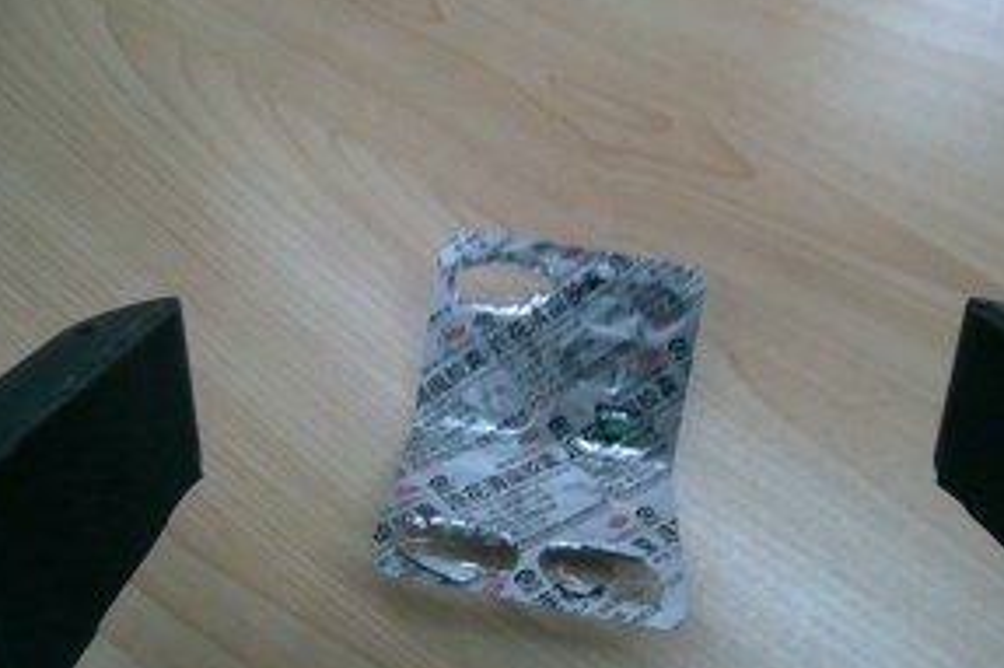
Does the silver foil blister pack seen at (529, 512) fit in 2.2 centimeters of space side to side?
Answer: no
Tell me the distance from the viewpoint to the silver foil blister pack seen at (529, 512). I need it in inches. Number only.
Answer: 6
